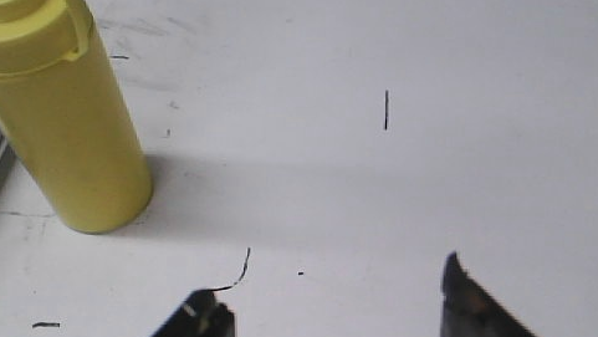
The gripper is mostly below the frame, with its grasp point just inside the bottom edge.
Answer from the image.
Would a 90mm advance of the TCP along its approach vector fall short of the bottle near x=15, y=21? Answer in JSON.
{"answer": true}
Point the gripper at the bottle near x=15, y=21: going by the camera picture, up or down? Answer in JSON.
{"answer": "up"}
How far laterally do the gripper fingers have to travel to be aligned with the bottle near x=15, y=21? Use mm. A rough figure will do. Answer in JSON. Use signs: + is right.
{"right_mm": -132}
